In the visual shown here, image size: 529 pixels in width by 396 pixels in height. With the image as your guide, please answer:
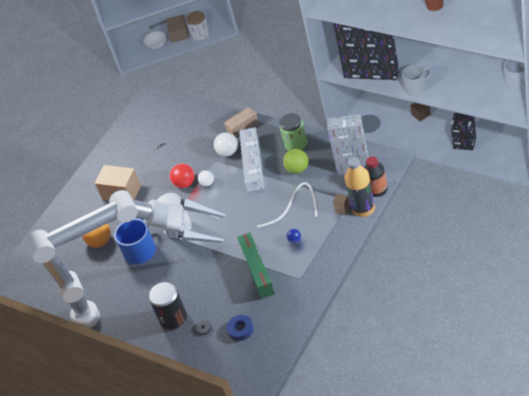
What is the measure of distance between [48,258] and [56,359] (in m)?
0.269

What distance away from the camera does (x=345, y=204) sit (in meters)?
3.084

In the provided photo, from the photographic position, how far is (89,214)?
285.9 cm

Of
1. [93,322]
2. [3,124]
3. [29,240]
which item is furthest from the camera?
[3,124]

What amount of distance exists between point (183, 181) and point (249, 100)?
1.564m

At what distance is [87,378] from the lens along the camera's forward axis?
288.6 centimetres

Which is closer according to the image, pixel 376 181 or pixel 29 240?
pixel 29 240

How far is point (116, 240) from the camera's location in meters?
3.090

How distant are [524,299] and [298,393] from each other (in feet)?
2.650

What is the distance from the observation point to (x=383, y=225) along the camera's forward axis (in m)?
4.188

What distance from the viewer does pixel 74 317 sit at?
3.009 meters

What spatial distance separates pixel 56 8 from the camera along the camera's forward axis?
542.4 centimetres

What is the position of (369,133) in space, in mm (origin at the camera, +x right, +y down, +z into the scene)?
(402, -249, 4492)

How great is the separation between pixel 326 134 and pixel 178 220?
58.0cm

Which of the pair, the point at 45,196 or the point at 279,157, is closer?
the point at 279,157

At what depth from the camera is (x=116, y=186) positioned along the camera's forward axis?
3.239 metres

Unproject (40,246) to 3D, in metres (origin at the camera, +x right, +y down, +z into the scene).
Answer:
(-0.532, 0.115, 2.773)

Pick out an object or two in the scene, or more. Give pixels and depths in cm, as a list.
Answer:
- block [340,204]: 307.3 cm
